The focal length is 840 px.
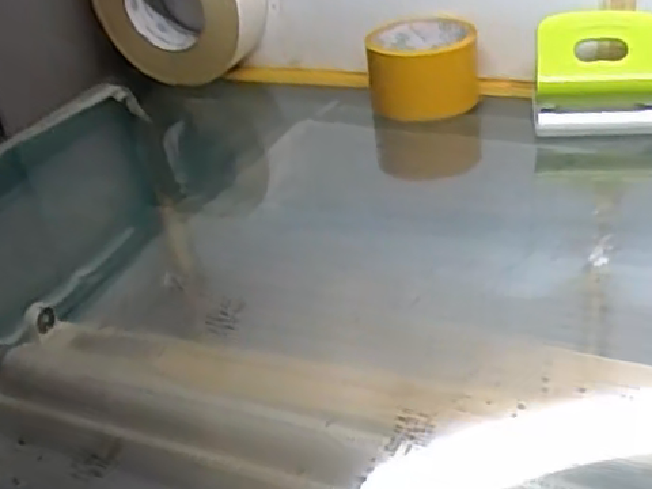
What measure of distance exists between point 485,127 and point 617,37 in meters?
0.15

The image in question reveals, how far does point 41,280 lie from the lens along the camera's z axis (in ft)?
3.06

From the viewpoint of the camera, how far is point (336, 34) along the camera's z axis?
802mm

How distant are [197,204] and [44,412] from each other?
329 millimetres

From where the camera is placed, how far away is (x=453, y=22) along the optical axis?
71.7 cm

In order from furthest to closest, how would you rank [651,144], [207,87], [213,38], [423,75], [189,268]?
[189,268] > [207,87] > [213,38] > [423,75] > [651,144]

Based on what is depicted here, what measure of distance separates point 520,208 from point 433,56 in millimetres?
163

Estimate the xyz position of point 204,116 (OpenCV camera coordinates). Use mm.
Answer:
(-124, -133, 901)

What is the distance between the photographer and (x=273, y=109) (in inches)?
33.32

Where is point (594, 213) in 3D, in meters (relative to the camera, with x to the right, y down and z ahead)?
(0.249, -0.029, 0.757)

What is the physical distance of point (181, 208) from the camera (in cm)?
95.6

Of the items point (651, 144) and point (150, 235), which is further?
point (150, 235)

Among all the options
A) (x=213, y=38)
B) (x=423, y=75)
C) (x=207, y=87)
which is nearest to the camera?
(x=423, y=75)

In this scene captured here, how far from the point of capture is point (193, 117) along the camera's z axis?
89.9cm

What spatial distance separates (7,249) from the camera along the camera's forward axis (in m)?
0.86

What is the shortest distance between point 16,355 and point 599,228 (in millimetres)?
517

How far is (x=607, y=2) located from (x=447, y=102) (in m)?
0.15

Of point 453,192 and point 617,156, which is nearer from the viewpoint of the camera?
point 617,156

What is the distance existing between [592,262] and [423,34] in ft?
0.88

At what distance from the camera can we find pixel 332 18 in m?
0.80

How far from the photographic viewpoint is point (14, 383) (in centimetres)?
67.7

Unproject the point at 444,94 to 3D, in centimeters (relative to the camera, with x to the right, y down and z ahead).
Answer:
(10.1, -12.7, 70.8)

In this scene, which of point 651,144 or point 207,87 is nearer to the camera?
point 651,144
